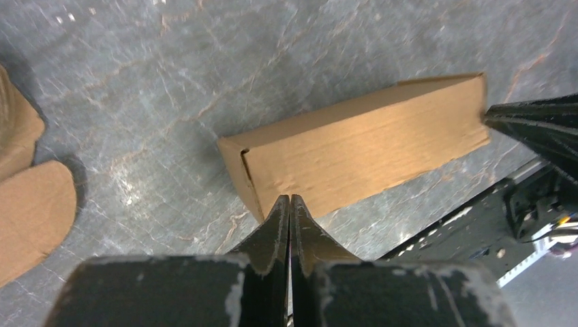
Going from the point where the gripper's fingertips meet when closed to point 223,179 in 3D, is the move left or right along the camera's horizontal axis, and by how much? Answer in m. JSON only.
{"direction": "left", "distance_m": 0.056}

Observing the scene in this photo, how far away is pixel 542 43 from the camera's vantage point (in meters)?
0.358

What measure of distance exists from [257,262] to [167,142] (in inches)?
7.26

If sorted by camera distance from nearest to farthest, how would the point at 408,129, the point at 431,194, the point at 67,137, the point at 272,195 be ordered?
the point at 272,195 < the point at 408,129 < the point at 67,137 < the point at 431,194

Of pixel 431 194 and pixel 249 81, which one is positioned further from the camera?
pixel 431 194

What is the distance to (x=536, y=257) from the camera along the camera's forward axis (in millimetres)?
396

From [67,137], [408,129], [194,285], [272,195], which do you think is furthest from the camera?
[67,137]

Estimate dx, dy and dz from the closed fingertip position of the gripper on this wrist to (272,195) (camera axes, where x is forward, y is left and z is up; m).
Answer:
(0.005, 0.009, 0.002)

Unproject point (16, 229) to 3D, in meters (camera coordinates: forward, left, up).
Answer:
(0.194, 0.184, -0.043)

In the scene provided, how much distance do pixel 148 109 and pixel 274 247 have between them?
0.183 m

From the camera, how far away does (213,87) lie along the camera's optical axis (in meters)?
0.233

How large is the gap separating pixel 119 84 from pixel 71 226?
10.5 cm

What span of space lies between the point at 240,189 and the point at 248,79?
9.2cm

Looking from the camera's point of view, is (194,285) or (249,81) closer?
(194,285)

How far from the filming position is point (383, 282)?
0.031 metres

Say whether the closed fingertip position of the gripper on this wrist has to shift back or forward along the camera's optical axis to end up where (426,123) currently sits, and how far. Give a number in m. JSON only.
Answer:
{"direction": "forward", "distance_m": 0.036}

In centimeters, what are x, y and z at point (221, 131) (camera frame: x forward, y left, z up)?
(23.9, 5.9, 2.6)

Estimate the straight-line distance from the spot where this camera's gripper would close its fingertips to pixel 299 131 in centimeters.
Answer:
3.9

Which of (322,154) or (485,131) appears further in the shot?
(485,131)

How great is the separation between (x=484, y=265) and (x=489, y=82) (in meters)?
0.219

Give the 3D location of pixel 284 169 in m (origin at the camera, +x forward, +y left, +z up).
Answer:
(0.153, 0.005, -0.003)

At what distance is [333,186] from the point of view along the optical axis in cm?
16.5

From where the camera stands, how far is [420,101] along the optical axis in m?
0.181

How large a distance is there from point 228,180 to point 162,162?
0.172 ft

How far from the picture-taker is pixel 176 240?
23.5 centimetres

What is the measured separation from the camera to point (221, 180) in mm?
243

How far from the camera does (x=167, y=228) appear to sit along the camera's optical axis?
23.2cm
